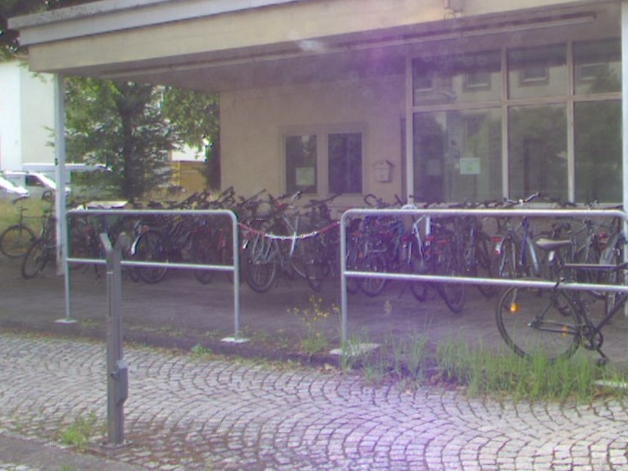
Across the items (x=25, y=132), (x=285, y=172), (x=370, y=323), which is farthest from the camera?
(x=25, y=132)

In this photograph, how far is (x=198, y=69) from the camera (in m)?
12.2

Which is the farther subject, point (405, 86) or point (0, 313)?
point (405, 86)

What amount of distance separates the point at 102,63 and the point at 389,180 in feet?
15.8

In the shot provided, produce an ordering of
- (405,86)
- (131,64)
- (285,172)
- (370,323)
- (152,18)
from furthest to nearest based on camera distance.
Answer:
(285,172) → (405,86) → (131,64) → (152,18) → (370,323)

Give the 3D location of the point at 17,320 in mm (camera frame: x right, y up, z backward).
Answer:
(-3210, -871, -9842)

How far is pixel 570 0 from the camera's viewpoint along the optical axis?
8162mm

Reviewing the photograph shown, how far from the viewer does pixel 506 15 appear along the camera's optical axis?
8757 millimetres

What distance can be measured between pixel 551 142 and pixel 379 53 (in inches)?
182

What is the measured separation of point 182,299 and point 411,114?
3.92 meters

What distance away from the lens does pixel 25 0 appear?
713 inches

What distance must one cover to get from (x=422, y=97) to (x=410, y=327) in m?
4.37

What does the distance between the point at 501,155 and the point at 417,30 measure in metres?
4.41

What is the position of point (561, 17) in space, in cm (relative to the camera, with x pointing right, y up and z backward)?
(261, 221, -880)

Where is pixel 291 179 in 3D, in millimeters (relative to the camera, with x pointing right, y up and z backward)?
(-409, 1011, -16003)

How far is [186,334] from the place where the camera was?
8310mm

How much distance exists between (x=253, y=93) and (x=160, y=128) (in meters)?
29.5

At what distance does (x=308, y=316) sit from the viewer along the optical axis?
29.9 feet

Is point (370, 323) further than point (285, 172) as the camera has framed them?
No

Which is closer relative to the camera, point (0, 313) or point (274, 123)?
point (0, 313)

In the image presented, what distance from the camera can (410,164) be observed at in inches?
563

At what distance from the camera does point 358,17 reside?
9.75m

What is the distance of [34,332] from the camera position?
31.2 ft
